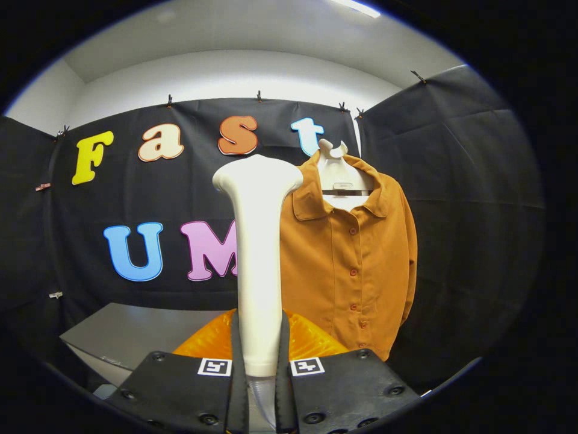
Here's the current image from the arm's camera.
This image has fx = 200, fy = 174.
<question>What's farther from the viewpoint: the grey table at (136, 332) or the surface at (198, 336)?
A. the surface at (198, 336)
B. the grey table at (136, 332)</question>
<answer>B</answer>
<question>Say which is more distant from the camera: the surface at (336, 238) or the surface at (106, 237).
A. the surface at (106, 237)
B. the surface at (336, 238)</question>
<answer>A</answer>
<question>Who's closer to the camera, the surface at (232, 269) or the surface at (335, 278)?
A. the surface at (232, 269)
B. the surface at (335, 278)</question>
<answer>B</answer>
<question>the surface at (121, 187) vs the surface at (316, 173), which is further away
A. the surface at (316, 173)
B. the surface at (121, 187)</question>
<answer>B</answer>
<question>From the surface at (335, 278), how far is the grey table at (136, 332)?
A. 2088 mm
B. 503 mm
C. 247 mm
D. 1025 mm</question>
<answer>B</answer>
